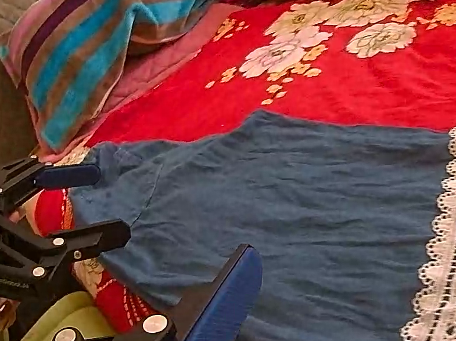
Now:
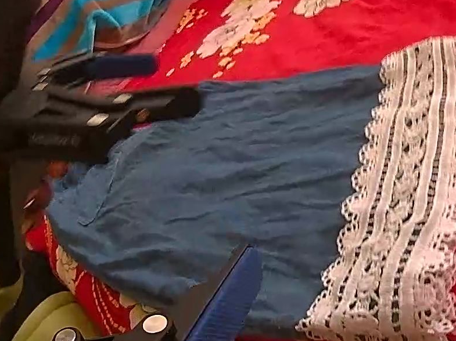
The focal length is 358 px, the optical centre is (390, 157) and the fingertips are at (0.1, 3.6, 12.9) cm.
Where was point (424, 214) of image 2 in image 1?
out of view
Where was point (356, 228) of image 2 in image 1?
[433, 293]
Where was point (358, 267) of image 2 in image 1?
[439, 329]
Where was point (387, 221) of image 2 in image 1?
out of view
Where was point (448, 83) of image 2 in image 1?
out of view
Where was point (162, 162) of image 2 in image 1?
[212, 188]
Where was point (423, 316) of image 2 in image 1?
out of view
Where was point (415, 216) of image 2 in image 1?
out of view
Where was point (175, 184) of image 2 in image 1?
[231, 216]
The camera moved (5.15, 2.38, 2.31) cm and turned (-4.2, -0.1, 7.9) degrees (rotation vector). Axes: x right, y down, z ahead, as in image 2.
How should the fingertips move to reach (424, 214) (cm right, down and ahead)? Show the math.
Match in image 1: out of view, so can't triangulate
Depth ≈ 15.3 cm
Right of the camera = (x - centre x) * depth / focal length = (424 - 390) * 15.3 / 358 = 1.5 cm
Down from the camera = (y - centre y) * depth / focal length = (214 - 157) * 15.3 / 358 = 2.4 cm
Offset = (right, down, depth) - fingertips = (1.5, 2.4, 15.3) - (0.1, 3.6, 12.9) = (1.4, -1.2, 2.4) cm
Would closing now pinch that exact spot? no
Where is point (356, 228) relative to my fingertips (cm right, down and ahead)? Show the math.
Match in image 1: (433, 293)
Lens distortion: small
With the camera's turn undone = (433, 293) rotated by (4.2, 0.1, -7.9) degrees = (449, 257)
Disparity in x = 449 - 356 = 93 px
Pixels from centre = 449 - 390 = 59 px
Depth = (focal length * move right - pixels from centre * move ahead) / disparity = (358 * 5.15 - 59 * 2.31) / 93 = (1843.7 - 136.29) / 93 = 1707.41 / 93 = 18.4 cm
Right of the camera = (x - centre x) * depth / focal length = (356 - 390) * 18.4 / 358 = -1.7 cm
Down from the camera = (y - centre y) * depth / focal length = (228 - 157) * 18.4 / 358 = 3.6 cm
Offset = (right, down, depth) - fingertips = (-1.7, 3.6, 18.4) - (0.1, 3.6, 12.9) = (-1.8, 0.0, 5.5) cm
Would closing now pinch that exact spot? no
